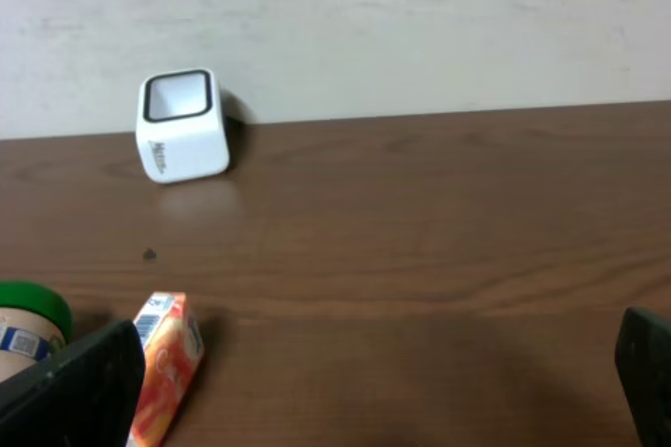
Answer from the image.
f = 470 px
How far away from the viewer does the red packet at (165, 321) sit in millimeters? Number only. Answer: 257
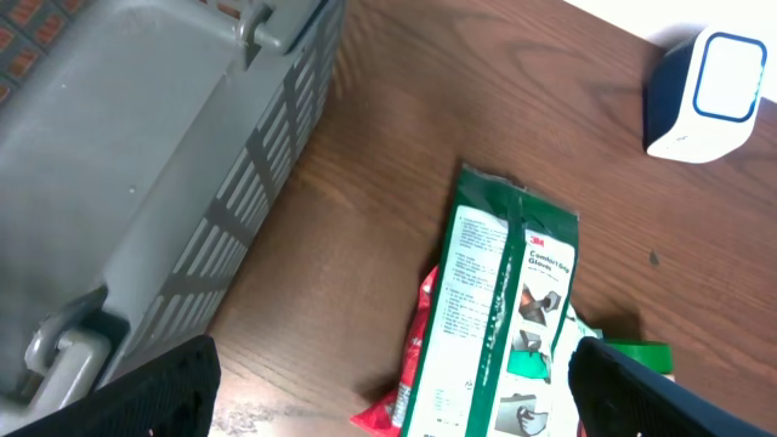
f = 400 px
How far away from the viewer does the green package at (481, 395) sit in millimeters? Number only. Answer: 331
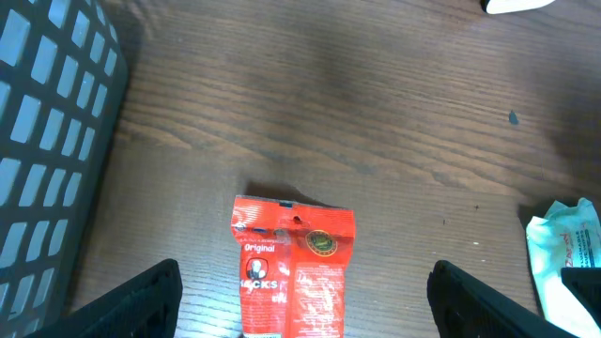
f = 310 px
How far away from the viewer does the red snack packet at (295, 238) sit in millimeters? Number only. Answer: 256
